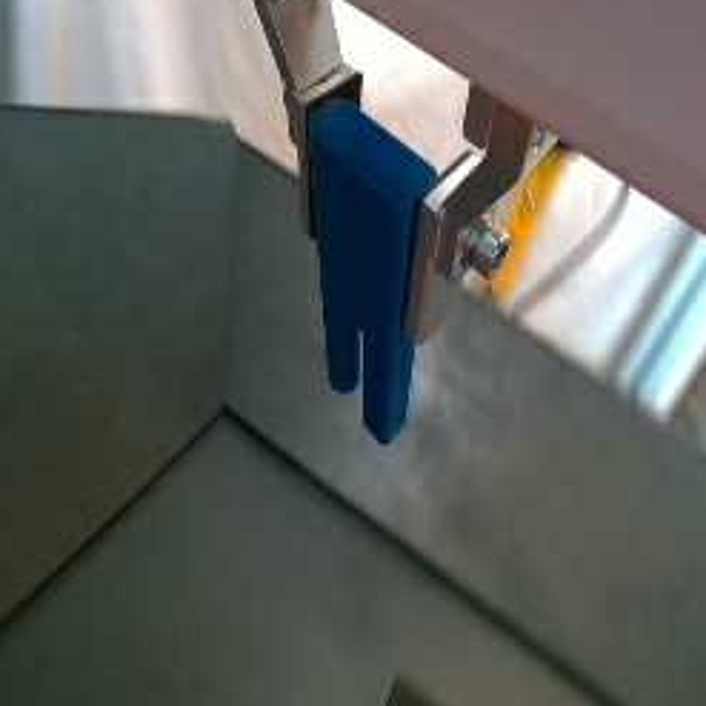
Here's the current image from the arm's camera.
**Question:** how much further is the surface at [453, 330] than the surface at [110, 653] from the cam
Measure in metres. Tell me briefly.
**Answer:** My estimate is 0.198 m.

**Question:** How far does the camera sit from the surface at [693, 464], in metres? Tell me briefly.
**Answer:** 0.432 m, roughly.

**Question:** What is the distance between the camera and the surface at [58, 324], in metres? Tell me briefly.
**Answer:** The surface at [58, 324] sits about 0.284 m away.

**Question:** Calculate the distance from the surface at [255, 630] to the surface at [541, 252]. Measure in metres. Tell me briefly.
**Answer:** About 0.431 m.

**Question:** Please tell me the depth of the surface at [541, 252] as seen from the camera. Measure in metres. Tell me briefly.
**Answer:** Roughly 0.526 m from the viewpoint.

